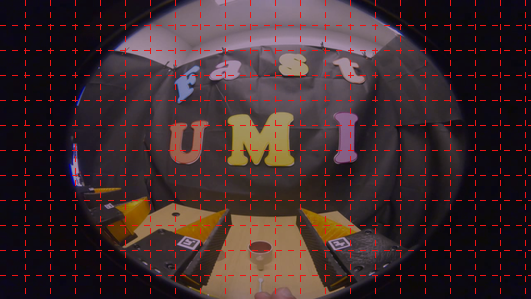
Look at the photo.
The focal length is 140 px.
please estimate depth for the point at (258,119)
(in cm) 69.3 cm
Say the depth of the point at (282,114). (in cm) 66.4 cm
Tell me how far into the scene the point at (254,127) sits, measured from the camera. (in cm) 68.1 cm
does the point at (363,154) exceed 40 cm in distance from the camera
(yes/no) yes
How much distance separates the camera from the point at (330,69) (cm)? 63.0 cm
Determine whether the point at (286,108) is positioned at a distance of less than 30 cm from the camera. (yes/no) no
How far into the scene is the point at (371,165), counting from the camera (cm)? 63.1 cm
